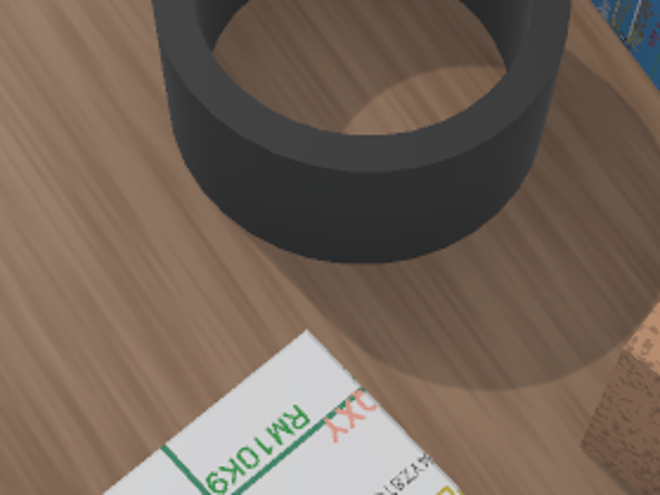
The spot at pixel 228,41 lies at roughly 444 millimetres from the camera.
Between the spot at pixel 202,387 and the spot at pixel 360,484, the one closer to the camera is the spot at pixel 360,484.
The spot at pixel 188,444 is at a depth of 298 millimetres.
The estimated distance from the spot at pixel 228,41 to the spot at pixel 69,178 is 54 millimetres.
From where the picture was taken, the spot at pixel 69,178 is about 427 millimetres away.
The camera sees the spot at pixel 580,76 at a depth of 441 millimetres.
